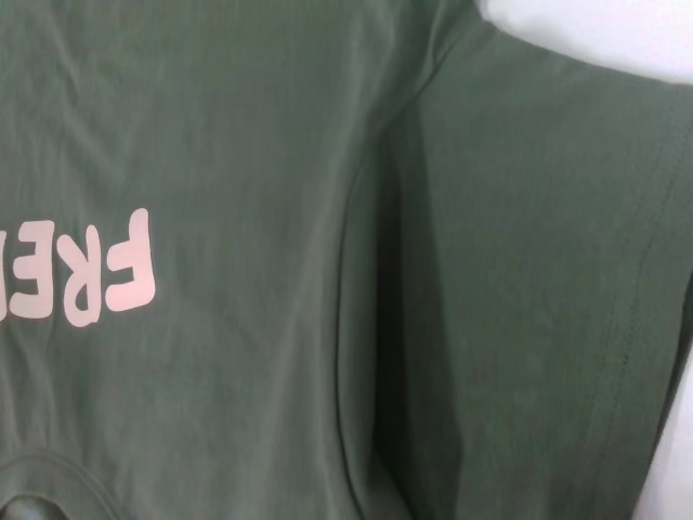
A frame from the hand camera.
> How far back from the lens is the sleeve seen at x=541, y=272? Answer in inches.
8.5 inches.
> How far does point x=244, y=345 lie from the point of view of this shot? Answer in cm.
28.0 centimeters.
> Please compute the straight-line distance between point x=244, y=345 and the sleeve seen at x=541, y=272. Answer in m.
0.130 meters.
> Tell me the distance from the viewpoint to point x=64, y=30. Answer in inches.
14.9 inches.
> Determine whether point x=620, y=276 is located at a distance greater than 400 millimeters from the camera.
No.
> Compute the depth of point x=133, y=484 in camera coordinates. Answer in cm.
30.7 centimeters.
